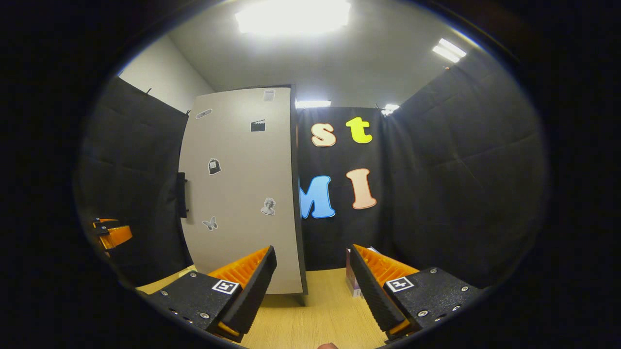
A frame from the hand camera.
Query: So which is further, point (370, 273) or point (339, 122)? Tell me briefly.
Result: My answer is point (339, 122).
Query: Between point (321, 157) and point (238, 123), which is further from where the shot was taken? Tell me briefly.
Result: I'd go with point (321, 157).
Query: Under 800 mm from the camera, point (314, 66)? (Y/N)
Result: N.
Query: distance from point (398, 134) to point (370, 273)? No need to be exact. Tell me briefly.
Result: The distance is about 1149 mm.
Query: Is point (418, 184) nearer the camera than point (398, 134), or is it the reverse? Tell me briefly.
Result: Point (418, 184), I think.
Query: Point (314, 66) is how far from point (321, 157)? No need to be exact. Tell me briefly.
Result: Just about 1771 mm.
